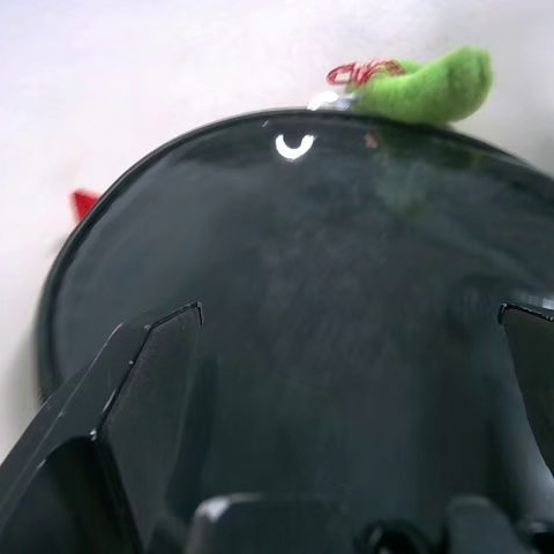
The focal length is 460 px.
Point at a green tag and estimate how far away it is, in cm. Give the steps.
Location: (432, 83)
Edges: (307, 106), (491, 81)
Span in the image = √((491 − 307)² + (106 − 81)²) = 186 px
Actual span ≈ 8.1 cm
Depth = focal length × actual span ÷ span in the image = 460 × 8.1 ÷ 186 = 20.0 cm
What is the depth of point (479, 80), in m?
0.18
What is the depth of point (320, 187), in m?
0.16
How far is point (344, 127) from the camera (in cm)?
18.0
